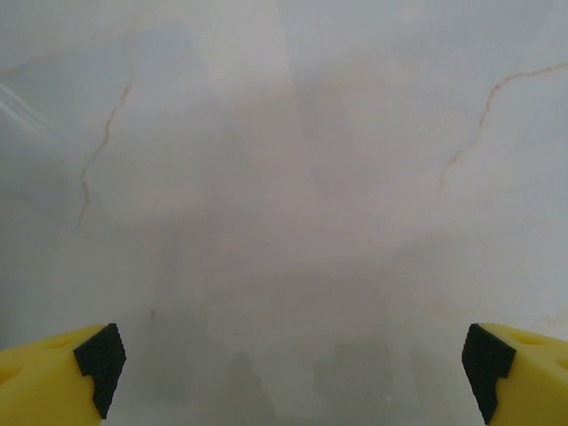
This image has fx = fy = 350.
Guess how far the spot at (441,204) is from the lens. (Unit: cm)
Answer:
15.3cm
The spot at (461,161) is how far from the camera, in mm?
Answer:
159mm
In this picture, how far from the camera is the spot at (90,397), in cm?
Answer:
8.2cm
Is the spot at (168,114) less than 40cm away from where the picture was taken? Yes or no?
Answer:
yes
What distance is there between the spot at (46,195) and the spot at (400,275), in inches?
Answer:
7.6in
